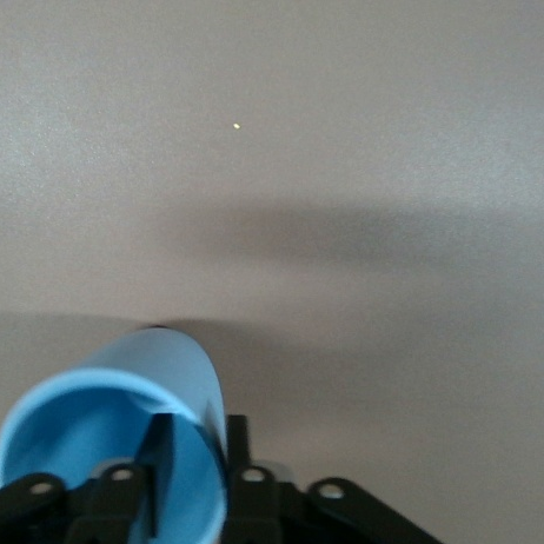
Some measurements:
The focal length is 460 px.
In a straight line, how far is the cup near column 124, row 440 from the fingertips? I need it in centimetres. About 7.7 centimeters
